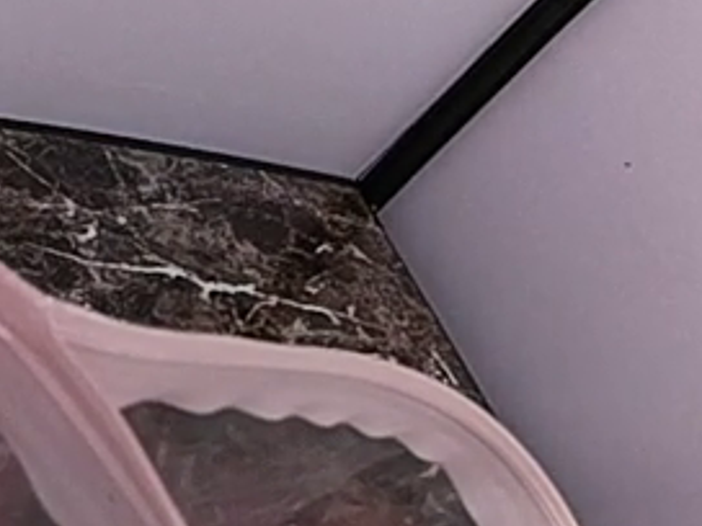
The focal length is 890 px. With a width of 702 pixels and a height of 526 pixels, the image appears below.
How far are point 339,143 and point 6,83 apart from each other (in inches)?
14.64

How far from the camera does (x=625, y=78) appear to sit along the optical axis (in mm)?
830

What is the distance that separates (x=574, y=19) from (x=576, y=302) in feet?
0.95

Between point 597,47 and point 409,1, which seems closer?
point 409,1

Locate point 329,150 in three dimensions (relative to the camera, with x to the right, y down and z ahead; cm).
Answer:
(-2.2, -11.6, 91.2)

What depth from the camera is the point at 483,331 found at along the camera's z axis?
909 mm

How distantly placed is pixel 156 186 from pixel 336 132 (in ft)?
0.81

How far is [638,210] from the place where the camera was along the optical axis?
81.1 centimetres

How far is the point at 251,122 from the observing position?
813mm

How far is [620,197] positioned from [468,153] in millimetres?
184

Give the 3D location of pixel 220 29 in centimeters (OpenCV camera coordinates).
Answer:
(-10.4, -19.1, 70.0)

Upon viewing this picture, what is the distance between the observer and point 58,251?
57.3cm

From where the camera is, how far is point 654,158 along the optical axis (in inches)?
31.68

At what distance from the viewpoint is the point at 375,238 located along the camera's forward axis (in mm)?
881

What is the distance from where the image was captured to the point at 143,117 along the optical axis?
73.3cm

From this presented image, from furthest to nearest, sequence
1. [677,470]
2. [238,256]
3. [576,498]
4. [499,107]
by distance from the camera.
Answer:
[499,107] → [576,498] → [677,470] → [238,256]

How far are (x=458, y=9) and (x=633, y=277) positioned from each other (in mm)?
302

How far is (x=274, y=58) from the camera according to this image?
2.490 ft

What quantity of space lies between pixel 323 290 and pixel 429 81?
0.895 ft

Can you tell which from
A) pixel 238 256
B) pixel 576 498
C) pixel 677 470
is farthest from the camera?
pixel 576 498

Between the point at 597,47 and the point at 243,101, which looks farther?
the point at 597,47

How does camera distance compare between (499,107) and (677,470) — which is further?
(499,107)

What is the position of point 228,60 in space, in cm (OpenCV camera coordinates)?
(-10.2, -17.3, 73.5)
